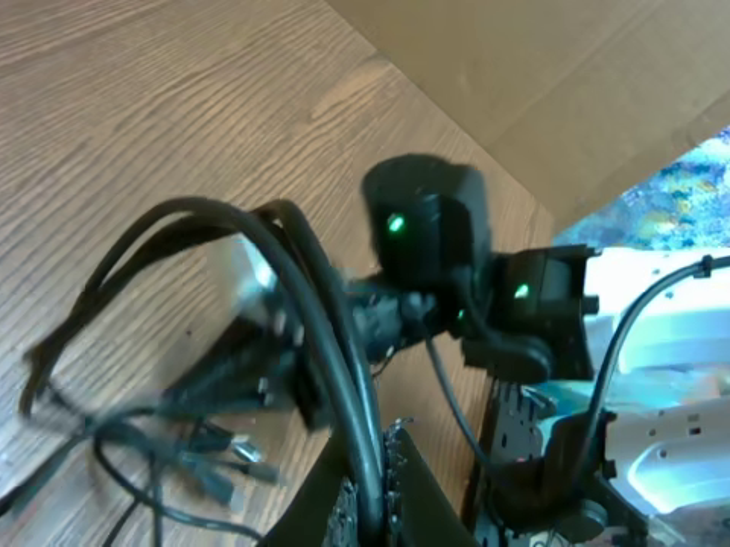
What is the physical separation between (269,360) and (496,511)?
29.6cm

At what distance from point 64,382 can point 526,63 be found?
2.324 feet

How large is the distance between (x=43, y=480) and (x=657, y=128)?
2.732 feet

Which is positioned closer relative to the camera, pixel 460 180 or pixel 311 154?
pixel 460 180

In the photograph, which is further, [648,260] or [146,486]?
[146,486]

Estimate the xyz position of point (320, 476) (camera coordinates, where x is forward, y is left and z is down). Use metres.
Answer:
(0.071, 0.006, 0.029)

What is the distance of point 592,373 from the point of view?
293mm

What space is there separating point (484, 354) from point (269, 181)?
33.4 cm

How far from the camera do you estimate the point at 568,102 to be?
745mm

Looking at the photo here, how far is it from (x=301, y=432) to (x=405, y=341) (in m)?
0.16

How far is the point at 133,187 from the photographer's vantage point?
0.45 m

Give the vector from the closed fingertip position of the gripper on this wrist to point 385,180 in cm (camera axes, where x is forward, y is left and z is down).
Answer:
(19.7, -1.0, -8.9)

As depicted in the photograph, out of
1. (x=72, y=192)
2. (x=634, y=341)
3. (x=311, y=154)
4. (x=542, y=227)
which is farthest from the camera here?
(x=542, y=227)

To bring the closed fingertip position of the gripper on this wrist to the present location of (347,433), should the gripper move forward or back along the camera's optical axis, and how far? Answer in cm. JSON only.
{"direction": "back", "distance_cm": 2.1}

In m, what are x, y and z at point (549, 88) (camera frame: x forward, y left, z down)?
(0.741, -0.281, -0.281)

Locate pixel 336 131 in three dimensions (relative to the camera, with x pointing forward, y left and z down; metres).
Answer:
(0.644, 0.036, -0.185)

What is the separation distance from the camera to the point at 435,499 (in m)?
0.06

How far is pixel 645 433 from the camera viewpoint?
0.35 metres

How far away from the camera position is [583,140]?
2.538 feet

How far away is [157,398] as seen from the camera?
376mm

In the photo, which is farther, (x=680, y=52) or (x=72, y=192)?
(x=680, y=52)

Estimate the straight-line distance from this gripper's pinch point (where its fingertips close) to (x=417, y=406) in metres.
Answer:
0.43

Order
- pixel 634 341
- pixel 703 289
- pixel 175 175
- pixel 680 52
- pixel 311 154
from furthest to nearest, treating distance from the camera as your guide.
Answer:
pixel 680 52
pixel 311 154
pixel 175 175
pixel 634 341
pixel 703 289

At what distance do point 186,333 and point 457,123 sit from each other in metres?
0.60

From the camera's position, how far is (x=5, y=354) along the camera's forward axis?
1.101 feet

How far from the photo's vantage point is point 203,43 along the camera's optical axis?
58.0cm

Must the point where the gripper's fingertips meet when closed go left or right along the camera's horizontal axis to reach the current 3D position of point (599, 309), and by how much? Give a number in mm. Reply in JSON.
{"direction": "right", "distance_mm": 132}
